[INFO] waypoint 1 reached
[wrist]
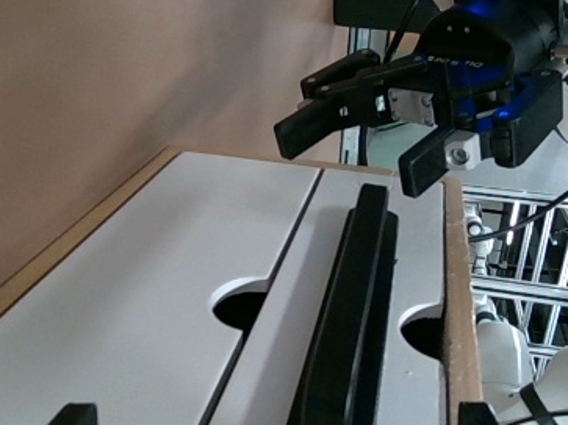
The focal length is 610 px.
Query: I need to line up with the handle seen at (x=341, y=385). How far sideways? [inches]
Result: 0.7 inches right
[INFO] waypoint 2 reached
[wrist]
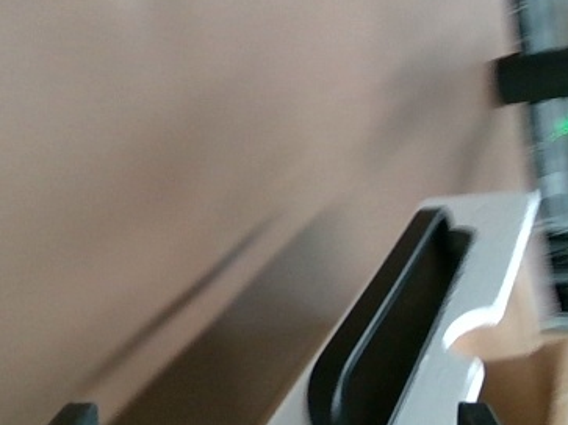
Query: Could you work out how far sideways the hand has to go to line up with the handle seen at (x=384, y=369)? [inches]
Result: 1.6 inches right
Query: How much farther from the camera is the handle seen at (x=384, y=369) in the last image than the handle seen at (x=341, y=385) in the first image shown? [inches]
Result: 3.4 inches
